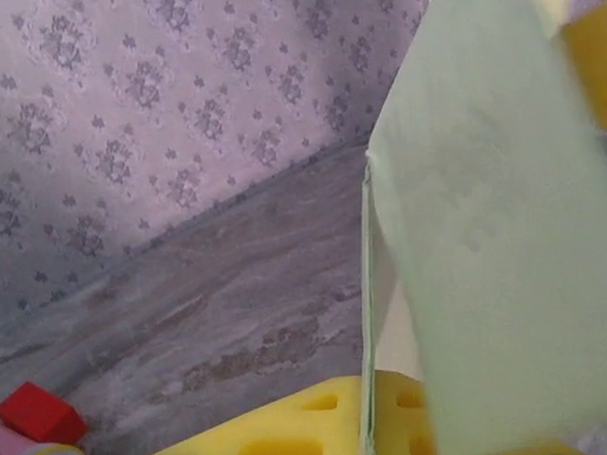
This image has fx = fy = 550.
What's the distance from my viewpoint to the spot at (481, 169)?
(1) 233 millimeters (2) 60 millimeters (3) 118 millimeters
2
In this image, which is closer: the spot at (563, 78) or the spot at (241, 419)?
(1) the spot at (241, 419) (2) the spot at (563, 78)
2
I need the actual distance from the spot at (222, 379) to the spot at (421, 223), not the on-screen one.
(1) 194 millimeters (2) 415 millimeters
2
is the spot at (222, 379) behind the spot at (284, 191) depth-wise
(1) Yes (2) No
2
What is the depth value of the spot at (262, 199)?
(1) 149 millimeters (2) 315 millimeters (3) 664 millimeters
3
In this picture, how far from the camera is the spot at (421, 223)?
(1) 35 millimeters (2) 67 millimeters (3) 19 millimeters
2
